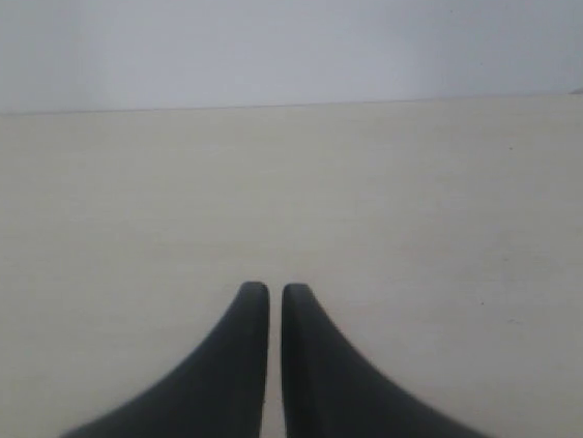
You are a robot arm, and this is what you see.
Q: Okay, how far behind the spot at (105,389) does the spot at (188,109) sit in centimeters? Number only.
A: 33
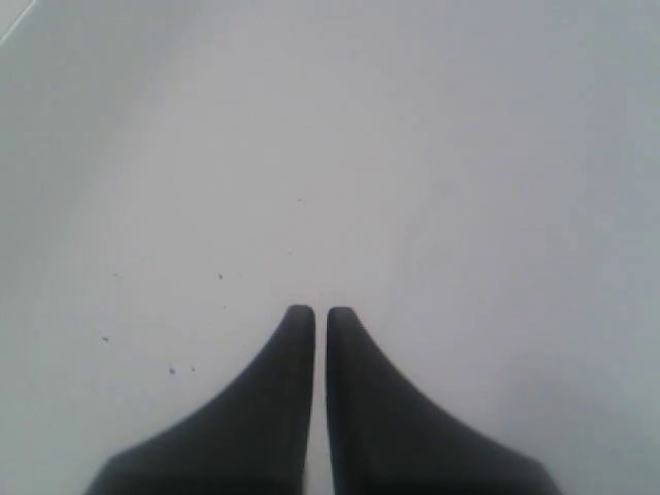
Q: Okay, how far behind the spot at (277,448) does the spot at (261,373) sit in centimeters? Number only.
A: 2
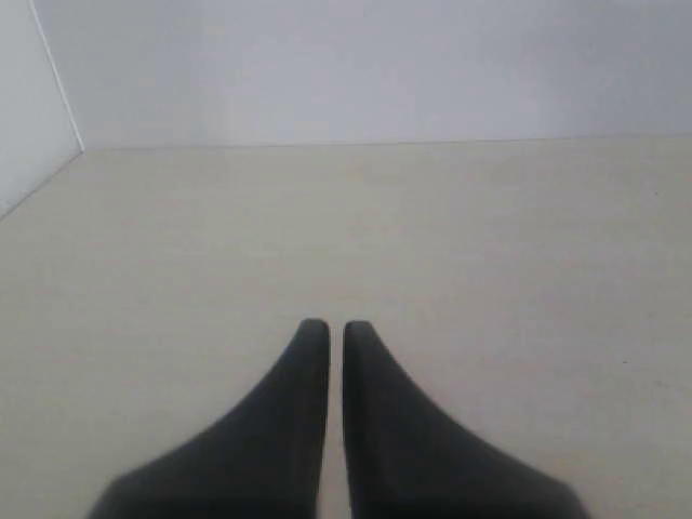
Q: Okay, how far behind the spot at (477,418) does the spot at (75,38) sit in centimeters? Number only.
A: 28
